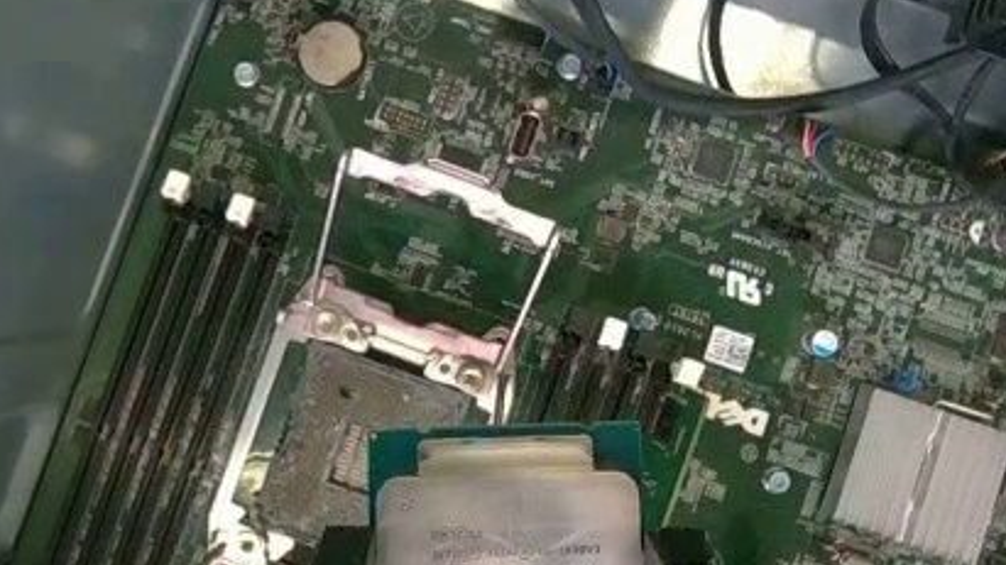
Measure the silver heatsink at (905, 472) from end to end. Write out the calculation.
True size ≈ 4.7 cm
Endpoints: (840, 450), (995, 502)
Size in the image = sqrt((995 - 840)^2 + (502 - 450)^2) = 163 px
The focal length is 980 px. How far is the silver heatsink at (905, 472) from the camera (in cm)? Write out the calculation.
Depth = focal length * true size / size in the image = 980 * 4.7 / 163 = 28.3 cm
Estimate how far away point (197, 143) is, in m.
0.303
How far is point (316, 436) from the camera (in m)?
0.293
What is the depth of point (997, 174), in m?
0.293
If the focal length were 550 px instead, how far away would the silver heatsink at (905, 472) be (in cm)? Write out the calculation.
Depth = focal length * true size / size in the image = 550 * 4.7 / 163 = 15.9 cm
